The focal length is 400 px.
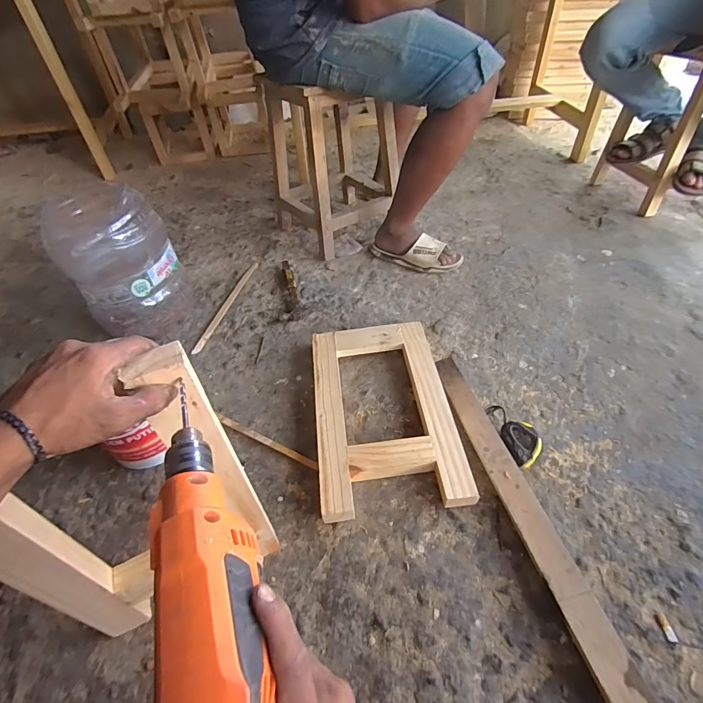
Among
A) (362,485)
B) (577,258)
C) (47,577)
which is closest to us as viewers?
(47,577)

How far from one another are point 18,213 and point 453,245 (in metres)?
1.757

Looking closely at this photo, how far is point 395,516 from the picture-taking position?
0.675 metres

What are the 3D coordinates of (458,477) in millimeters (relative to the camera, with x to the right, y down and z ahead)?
(182, 214, 673)

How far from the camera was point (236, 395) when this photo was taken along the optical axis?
890 mm

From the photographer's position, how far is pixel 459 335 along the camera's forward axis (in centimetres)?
96.6

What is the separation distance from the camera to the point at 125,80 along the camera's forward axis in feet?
5.852

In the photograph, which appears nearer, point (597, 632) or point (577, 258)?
point (597, 632)

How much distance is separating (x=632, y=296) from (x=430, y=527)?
0.814 meters

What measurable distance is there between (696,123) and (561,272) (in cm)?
58.4

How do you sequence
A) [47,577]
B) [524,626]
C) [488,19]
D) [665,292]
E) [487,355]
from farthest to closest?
[488,19], [665,292], [487,355], [524,626], [47,577]

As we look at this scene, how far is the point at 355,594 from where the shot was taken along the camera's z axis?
1.960ft

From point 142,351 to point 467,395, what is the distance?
24.33 inches

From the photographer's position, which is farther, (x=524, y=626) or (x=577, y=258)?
(x=577, y=258)

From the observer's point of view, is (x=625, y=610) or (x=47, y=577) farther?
(x=625, y=610)

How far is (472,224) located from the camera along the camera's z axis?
4.422 feet

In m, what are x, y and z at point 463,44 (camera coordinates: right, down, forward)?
(0.239, -0.657, 0.848)

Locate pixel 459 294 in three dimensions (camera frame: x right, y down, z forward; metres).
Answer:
(0.294, -0.155, 1.075)

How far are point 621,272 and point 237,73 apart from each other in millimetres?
2115

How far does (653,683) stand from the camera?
512 millimetres

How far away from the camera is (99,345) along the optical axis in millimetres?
329

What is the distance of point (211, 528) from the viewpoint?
9.67 inches

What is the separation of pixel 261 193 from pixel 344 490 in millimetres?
1358
